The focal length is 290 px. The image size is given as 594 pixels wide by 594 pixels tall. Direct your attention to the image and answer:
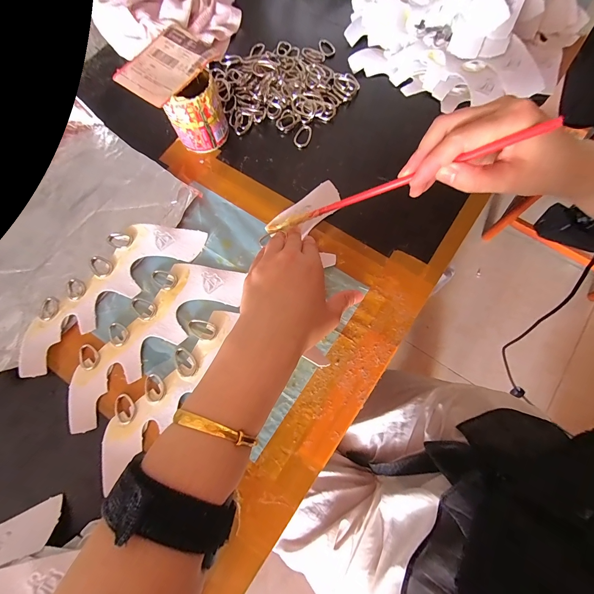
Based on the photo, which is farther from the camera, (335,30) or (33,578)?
(335,30)

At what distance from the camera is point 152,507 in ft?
0.463

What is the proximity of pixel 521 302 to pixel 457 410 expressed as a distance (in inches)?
34.08

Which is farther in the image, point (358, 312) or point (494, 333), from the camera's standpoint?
point (494, 333)

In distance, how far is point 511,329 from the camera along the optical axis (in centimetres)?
101.5

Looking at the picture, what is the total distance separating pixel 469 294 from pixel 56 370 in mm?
1194

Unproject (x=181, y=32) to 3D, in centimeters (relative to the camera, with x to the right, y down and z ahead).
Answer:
(-13.3, -30.3, 33.1)

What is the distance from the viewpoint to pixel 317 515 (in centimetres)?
37.4

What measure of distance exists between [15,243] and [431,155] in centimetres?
45.8

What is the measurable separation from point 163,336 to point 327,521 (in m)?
0.312

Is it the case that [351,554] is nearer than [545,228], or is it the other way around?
[545,228]

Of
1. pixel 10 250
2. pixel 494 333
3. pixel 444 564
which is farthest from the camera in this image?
pixel 494 333

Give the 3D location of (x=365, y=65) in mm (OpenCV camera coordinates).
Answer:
(96, -323, 403)

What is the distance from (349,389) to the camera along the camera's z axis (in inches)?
10.91

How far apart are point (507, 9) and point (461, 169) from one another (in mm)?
298

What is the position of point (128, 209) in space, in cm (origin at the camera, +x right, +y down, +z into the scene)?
(-20.6, -10.7, 35.3)

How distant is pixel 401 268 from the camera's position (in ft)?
1.029

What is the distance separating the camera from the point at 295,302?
22.2 cm

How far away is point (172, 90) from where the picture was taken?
0.312m

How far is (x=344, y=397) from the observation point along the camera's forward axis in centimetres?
27.6

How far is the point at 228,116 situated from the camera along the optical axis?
391mm

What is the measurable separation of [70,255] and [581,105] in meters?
1.091

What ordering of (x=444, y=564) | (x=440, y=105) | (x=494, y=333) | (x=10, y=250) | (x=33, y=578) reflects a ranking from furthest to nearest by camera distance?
(x=494, y=333)
(x=440, y=105)
(x=10, y=250)
(x=444, y=564)
(x=33, y=578)
